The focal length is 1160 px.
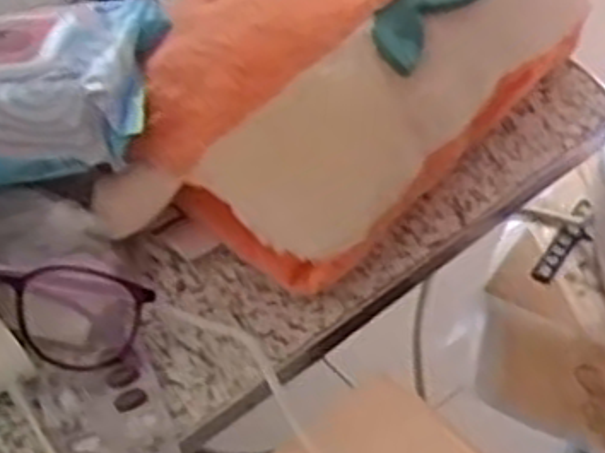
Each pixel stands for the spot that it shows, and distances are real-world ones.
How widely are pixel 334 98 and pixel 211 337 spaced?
135 millimetres

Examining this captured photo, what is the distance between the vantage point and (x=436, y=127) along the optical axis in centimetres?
63.3

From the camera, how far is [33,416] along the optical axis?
0.56 m

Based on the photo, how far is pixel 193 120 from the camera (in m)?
0.57

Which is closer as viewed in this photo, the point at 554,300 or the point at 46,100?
the point at 46,100

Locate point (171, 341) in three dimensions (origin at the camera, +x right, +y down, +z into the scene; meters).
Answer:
(-0.066, 0.058, 0.591)

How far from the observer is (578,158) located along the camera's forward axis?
66.6 cm

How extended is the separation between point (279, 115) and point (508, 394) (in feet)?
0.95

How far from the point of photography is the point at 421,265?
0.62 metres

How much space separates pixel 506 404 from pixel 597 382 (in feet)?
0.29

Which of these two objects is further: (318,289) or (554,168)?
(554,168)

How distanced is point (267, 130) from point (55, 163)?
107mm

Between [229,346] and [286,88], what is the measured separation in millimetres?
131

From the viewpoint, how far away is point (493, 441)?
44.14 inches

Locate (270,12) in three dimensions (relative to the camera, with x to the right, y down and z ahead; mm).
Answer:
(-15, -106, 584)

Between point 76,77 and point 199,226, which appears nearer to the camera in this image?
point 76,77

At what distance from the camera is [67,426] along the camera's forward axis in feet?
1.85

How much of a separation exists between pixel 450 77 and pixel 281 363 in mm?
177

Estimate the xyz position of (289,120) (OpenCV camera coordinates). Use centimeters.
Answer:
(-0.6, -5.2, 57.6)

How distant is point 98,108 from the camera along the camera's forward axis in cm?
55.7

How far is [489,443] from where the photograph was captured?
112.2 centimetres

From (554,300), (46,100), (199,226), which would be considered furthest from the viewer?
(554,300)

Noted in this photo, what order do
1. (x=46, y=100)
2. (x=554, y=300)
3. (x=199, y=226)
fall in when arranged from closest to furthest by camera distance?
1. (x=46, y=100)
2. (x=199, y=226)
3. (x=554, y=300)
